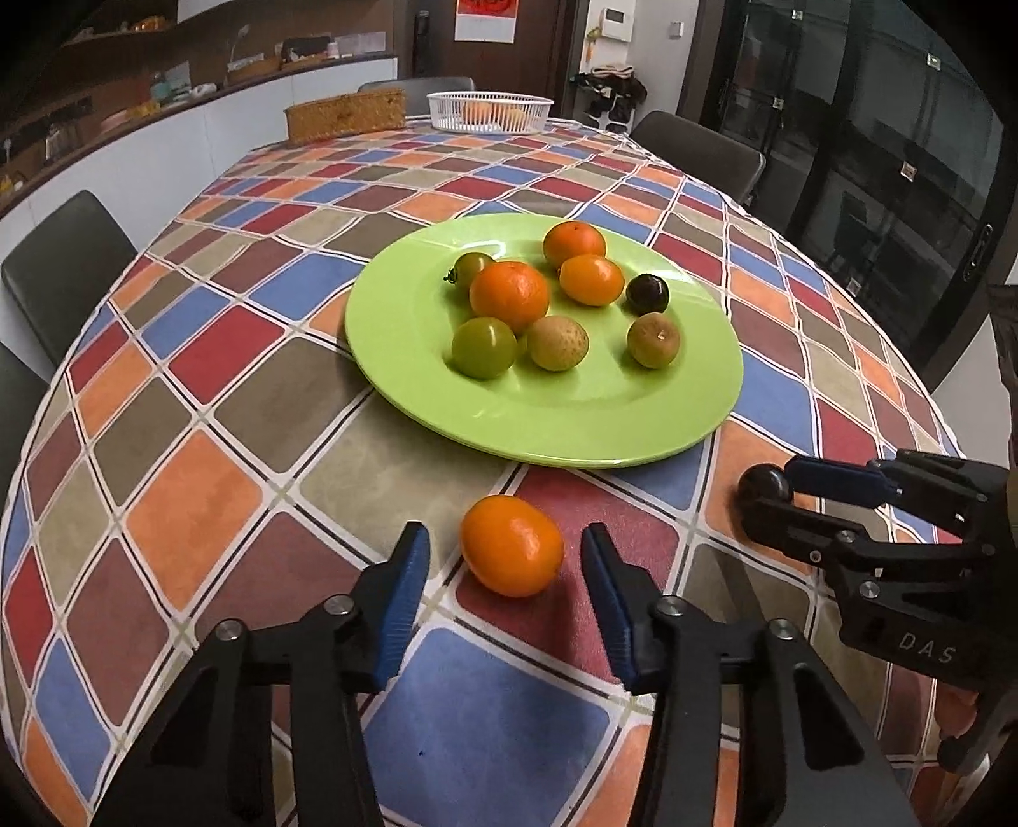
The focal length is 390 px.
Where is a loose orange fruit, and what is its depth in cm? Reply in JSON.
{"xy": [512, 545], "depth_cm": 11.1}
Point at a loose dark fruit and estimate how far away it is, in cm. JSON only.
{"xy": [760, 485], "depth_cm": 14.0}
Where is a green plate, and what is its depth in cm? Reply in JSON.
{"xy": [445, 395], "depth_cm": 15.6}
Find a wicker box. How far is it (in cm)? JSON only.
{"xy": [347, 114], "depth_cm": 54.7}
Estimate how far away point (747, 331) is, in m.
0.240
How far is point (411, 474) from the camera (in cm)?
15.2
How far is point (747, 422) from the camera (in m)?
0.185
